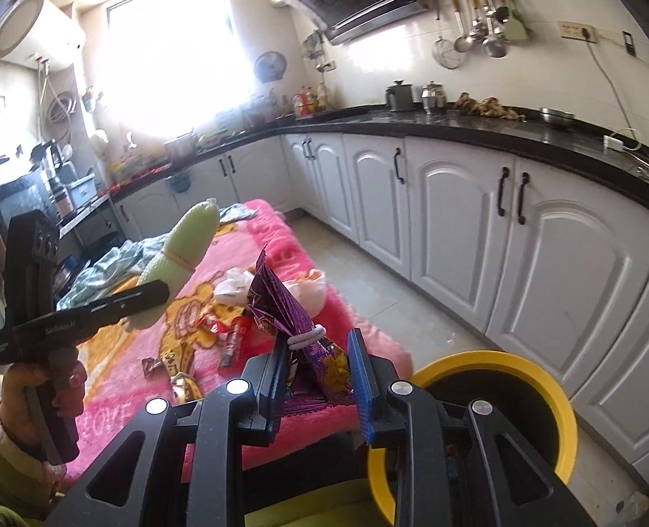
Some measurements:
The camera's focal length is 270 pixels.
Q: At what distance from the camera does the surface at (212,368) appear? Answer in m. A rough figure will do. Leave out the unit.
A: 0.3
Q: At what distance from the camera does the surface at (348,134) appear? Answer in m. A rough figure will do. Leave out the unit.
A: 1.0
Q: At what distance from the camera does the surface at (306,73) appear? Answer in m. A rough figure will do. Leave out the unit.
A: 2.0
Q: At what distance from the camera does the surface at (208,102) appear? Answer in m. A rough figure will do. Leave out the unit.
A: 1.8
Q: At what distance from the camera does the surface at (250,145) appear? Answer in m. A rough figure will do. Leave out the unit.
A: 1.7
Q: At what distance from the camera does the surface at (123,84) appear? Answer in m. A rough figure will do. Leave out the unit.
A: 1.4
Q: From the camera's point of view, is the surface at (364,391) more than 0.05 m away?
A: Yes
